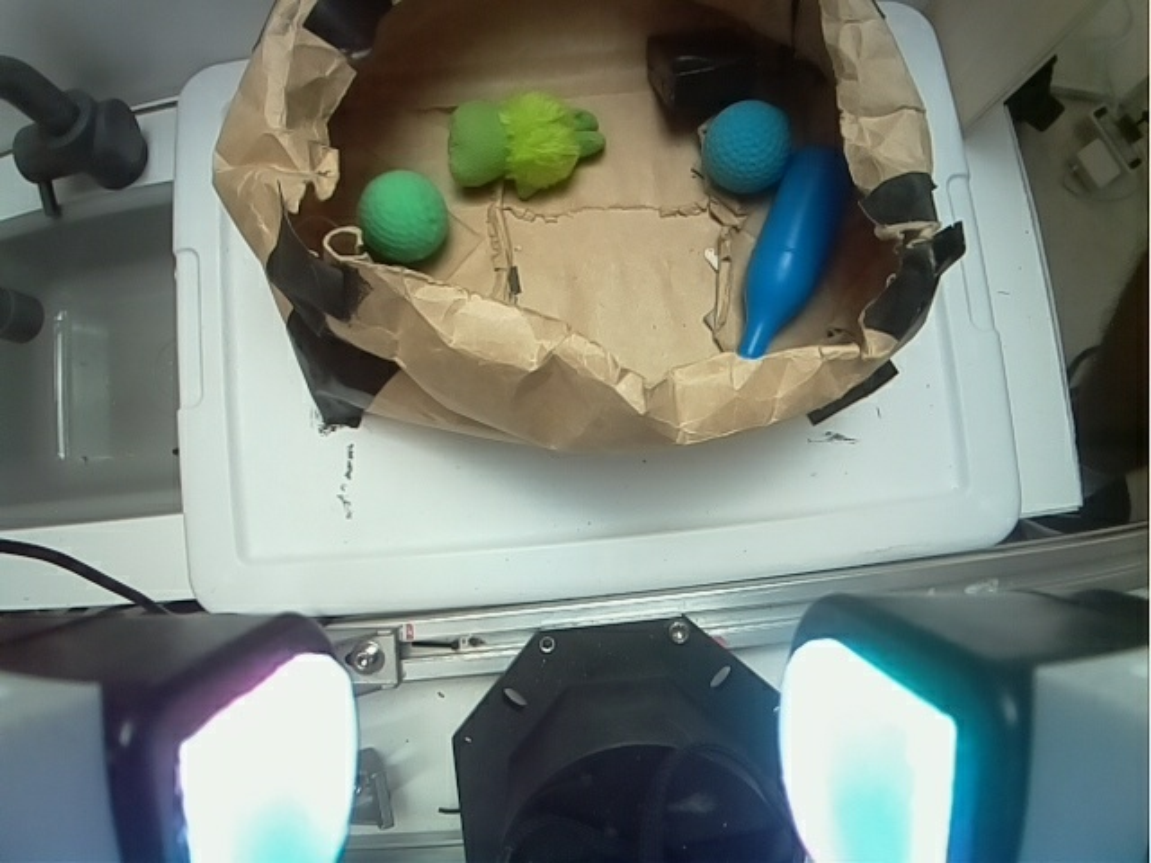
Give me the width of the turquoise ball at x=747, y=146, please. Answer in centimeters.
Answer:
4.2 centimeters
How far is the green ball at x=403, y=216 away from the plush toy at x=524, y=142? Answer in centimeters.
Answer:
6.5 centimeters
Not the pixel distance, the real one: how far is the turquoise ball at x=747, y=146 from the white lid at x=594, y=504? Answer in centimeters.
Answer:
17.9 centimeters
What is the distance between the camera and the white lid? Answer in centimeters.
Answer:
28.0 centimeters
